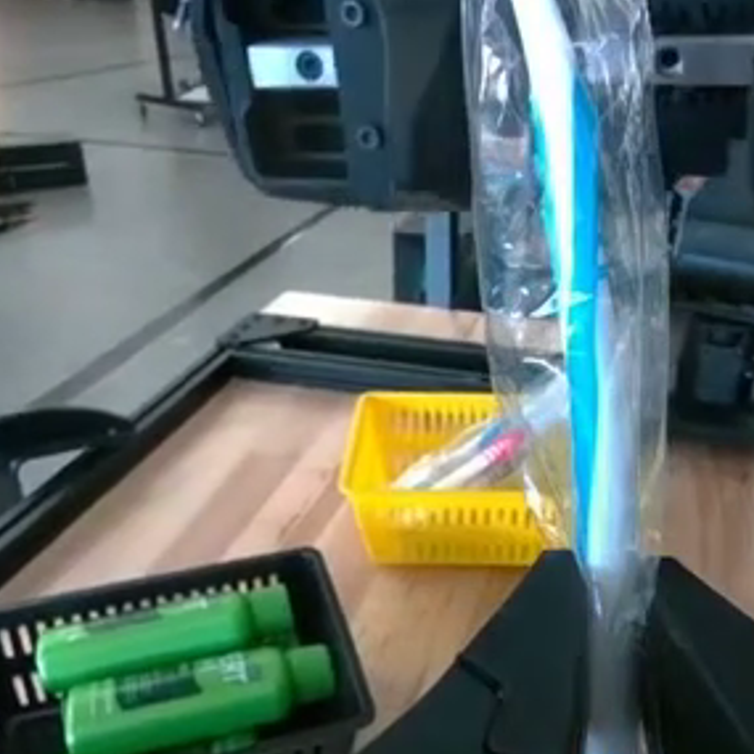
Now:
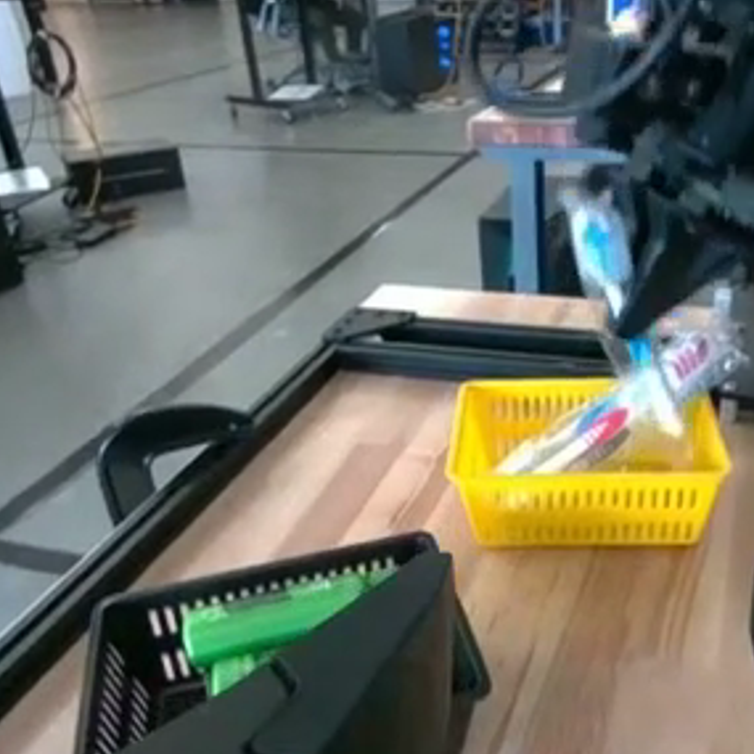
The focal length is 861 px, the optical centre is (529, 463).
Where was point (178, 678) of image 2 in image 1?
[32, 704]
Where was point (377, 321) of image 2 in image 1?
[276, 327]
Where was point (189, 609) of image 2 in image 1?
[46, 628]
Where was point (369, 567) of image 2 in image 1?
[250, 585]
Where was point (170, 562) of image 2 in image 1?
[34, 575]
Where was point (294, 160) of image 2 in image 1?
[205, 162]
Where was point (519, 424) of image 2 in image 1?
[419, 438]
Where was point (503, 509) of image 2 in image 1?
[398, 525]
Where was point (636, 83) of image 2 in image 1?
moved
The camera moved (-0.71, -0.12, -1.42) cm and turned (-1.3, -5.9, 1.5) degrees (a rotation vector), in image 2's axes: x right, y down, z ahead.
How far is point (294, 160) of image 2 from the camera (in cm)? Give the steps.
Match in image 1: (205, 162)
Lens distortion: small
Without the rotation = (205, 162) rotated by (1.3, 5.9, -1.5) degrees = (293, 157)
Shift in y = 157 - 160 = -3 px, too small to triangulate
Depth by eye ≈ 489.1 cm
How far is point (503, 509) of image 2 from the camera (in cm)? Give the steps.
Match in image 1: (398, 525)
Lens distortion: small
Without the rotation = (398, 525) rotated by (1.3, 5.9, -1.5) degrees = (489, 507)
Shift in x = 489 - 503 = -14 px
Pixels from centre = 489 - 529 = -40 px
Depth = (focal length × move right - pixels from centre × move ahead) / shift = (861 × (-0.71) - (-40) × (-1.42)) / (-14) = (-611.31 - 56.8) / (-14) = -668.11 / (-14) = 47.7 cm
